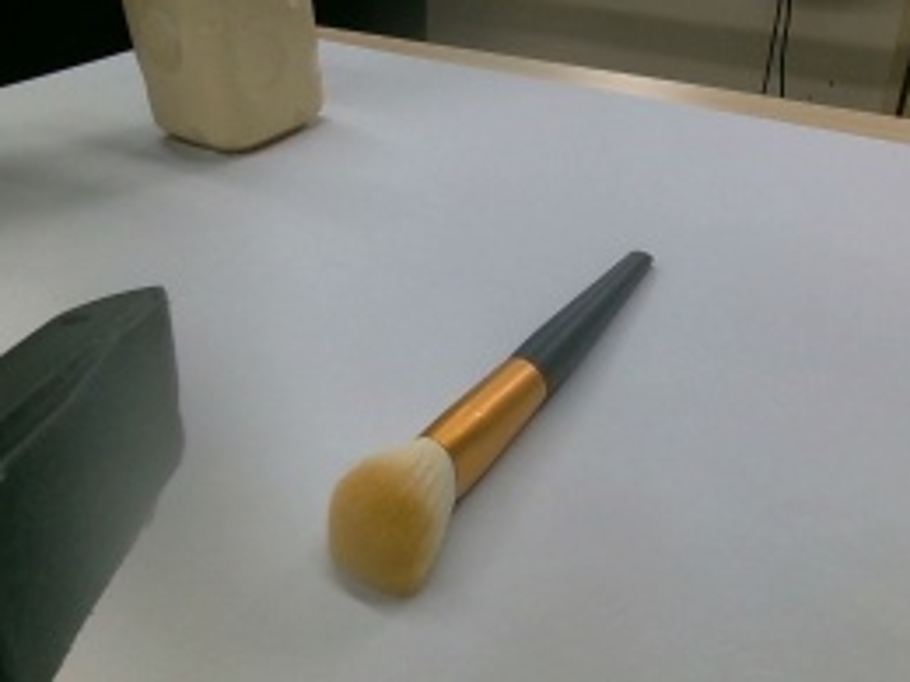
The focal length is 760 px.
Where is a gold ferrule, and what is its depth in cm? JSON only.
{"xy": [481, 421], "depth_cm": 20.8}
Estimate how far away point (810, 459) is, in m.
0.21
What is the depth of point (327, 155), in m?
0.42
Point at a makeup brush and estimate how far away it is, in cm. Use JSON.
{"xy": [400, 491], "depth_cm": 17.8}
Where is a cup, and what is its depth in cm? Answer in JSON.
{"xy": [218, 8], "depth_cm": 38.2}
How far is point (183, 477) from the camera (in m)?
0.22
